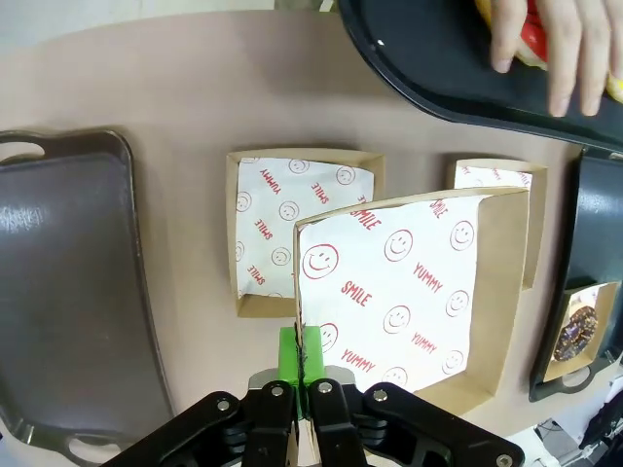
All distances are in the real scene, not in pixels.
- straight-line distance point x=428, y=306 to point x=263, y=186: 184 millimetres.
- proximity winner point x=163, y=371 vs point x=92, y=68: Point x=92, y=68.
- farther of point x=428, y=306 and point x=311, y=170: Point x=311, y=170.
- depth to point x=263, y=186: 303 millimetres.
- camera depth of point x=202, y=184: 297 millimetres.
